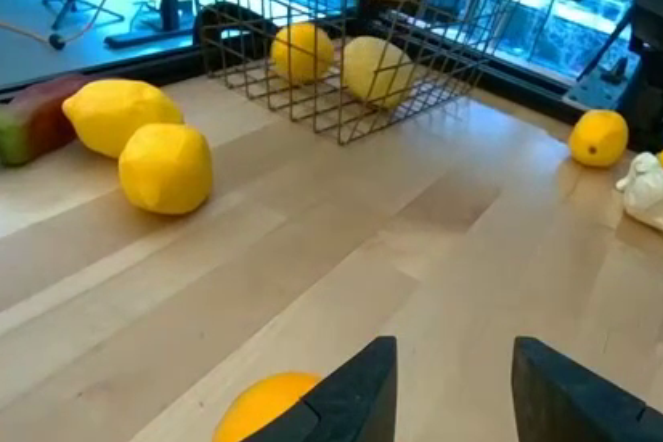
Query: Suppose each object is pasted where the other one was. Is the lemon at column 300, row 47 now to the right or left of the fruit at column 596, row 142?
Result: right
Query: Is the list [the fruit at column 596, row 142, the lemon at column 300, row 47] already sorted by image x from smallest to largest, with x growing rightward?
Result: no
